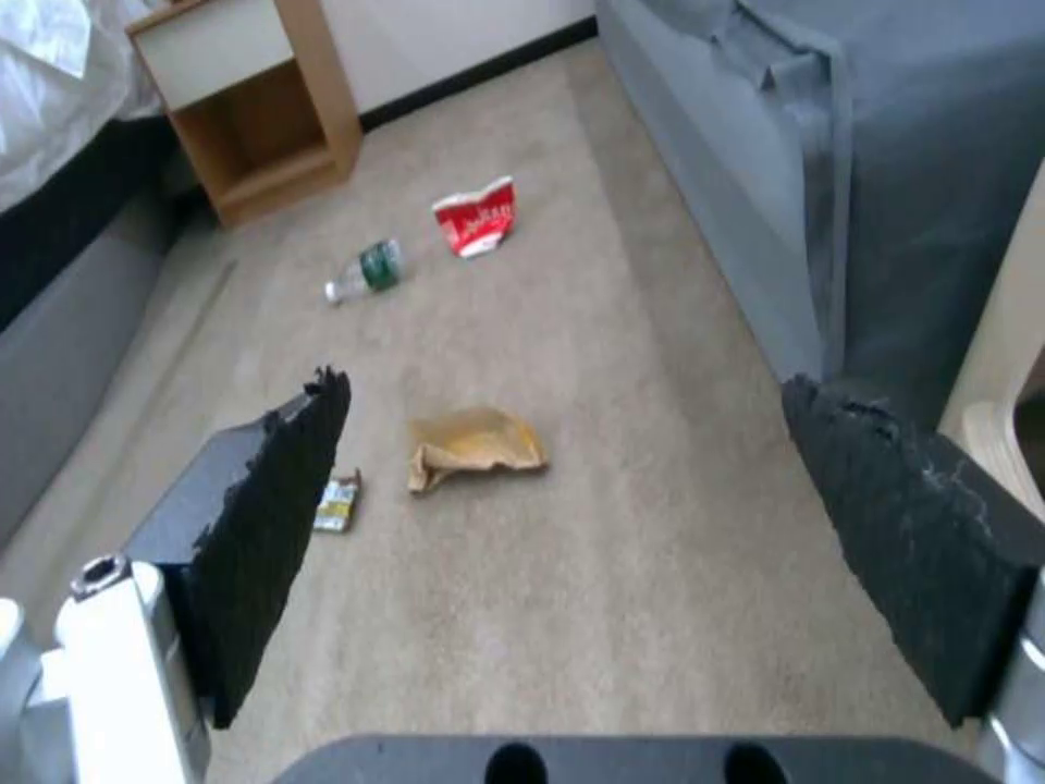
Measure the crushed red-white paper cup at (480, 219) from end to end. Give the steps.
Actual size ≈ 15.0 cm
Opposite edges: (443, 232), (515, 207)
Size in the image = √((515 - 443)² + (232 - 207)²) = 76 px
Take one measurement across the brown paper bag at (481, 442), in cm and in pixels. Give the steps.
Actual size ≈ 15.5 cm
Opposite edges: (413, 456), (533, 432)
Size in the image = √((533 - 413)² + (456 - 432)²) = 122 px
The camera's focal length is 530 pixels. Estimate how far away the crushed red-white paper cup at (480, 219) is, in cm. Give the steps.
Depth = focal length · actual size / size in the image = 530 · 15.0 / 76 = 104.6 cm
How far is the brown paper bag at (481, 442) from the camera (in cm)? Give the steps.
Depth = focal length · actual size / size in the image = 530 · 15.5 / 122 = 67.3 cm
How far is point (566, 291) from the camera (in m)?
0.890
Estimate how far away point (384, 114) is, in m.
1.787
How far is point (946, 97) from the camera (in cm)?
34.6
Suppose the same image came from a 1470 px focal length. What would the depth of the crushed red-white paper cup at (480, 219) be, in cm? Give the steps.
Depth = focal length · actual size / size in the image = 1470 · 15.0 / 76 = 290.1 cm
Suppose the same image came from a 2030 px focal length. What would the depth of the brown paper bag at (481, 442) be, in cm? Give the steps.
Depth = focal length · actual size / size in the image = 2030 · 15.5 / 122 = 257.9 cm
